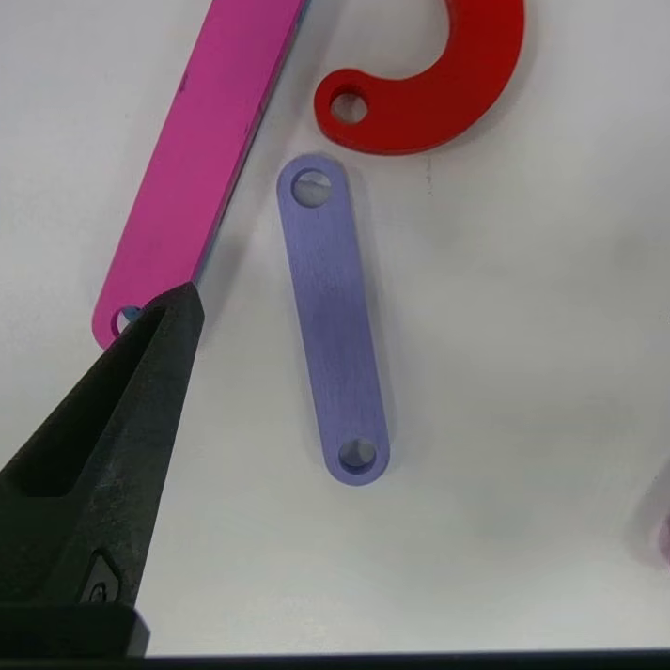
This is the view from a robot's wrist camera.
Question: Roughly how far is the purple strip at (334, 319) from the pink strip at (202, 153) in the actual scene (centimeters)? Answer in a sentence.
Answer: As the crow flies, the purple strip at (334, 319) to the pink strip at (202, 153) is 5.2 cm.

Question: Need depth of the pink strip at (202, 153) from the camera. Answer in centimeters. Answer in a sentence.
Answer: Measured from the camera, the pink strip at (202, 153) is 14.8 cm away.

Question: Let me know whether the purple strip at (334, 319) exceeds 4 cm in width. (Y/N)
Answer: N

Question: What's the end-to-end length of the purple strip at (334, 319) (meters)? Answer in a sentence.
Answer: Measured end to end, the purple strip at (334, 319) is approximately 0.088 m.

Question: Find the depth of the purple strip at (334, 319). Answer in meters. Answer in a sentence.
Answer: The camera sees the purple strip at (334, 319) at a depth of 0.160 m.

